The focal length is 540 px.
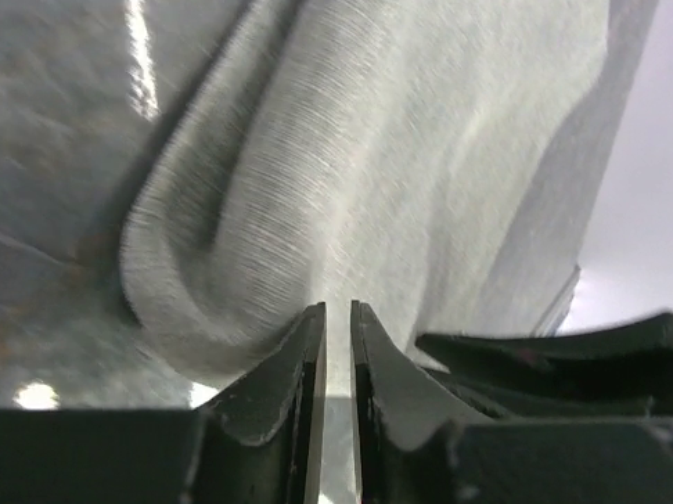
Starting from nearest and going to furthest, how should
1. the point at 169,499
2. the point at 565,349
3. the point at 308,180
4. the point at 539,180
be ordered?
1. the point at 169,499
2. the point at 308,180
3. the point at 565,349
4. the point at 539,180

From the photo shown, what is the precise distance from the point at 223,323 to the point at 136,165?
4.7cm

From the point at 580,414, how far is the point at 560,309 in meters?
0.518

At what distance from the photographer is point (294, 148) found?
0.459 feet

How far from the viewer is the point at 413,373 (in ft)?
0.319

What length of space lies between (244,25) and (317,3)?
0.081 ft

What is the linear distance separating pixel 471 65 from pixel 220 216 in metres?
0.144

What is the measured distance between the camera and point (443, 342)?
28.0cm

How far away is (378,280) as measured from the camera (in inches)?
8.80

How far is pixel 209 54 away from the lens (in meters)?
0.120

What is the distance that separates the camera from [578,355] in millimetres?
240

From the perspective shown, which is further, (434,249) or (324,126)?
(434,249)

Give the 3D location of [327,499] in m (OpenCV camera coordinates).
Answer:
(-0.005, 0.126, 0.276)

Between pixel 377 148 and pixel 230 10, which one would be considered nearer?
pixel 230 10

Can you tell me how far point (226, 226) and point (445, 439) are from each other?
0.108 metres

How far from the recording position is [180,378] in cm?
15.2

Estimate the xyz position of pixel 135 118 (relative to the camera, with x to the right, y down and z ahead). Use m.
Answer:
(-0.041, -0.027, 0.111)

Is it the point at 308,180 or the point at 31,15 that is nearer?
the point at 31,15

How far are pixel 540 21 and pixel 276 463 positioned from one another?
28.2cm

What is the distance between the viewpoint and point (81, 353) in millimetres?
122

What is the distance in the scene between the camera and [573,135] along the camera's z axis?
422 millimetres

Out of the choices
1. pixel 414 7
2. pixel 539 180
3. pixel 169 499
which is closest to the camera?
pixel 169 499

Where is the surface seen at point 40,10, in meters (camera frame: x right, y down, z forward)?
(-0.049, -0.040, 0.090)
